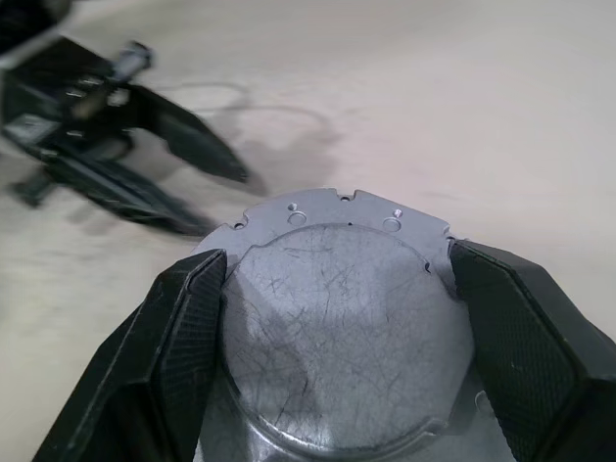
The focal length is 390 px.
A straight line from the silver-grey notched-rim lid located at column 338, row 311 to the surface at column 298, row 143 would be 18.2 cm long.
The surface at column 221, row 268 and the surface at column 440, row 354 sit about 5.6 cm from each other.
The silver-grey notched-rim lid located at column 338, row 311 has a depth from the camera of 9.4 cm.
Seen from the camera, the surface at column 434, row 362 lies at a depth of 8.5 cm.
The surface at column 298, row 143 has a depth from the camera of 25.8 cm.
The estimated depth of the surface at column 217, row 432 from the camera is 8.1 cm.
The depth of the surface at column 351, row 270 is 10.1 cm.
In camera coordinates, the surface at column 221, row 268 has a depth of 10.0 cm.
